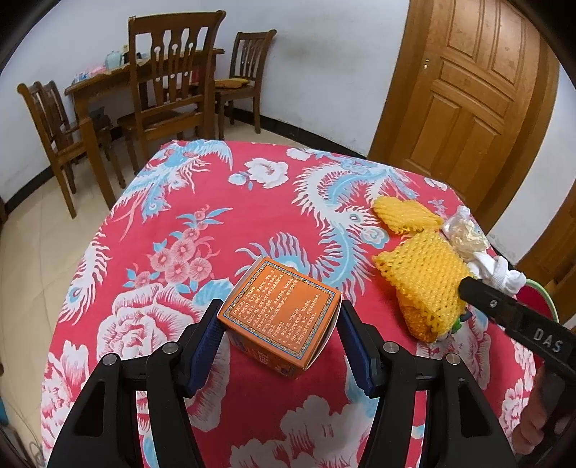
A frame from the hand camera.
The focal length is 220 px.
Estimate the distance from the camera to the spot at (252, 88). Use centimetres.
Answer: I'd say 134.3 centimeters.
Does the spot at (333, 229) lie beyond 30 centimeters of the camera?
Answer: no
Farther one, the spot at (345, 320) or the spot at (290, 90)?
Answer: That would be the spot at (290, 90).
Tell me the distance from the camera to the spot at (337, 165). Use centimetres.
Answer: 32.0 centimeters.
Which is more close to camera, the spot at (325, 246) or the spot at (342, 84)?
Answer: The spot at (325, 246) is nearer.
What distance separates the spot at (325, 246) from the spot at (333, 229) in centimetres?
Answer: Around 2.7 centimeters, point to point.
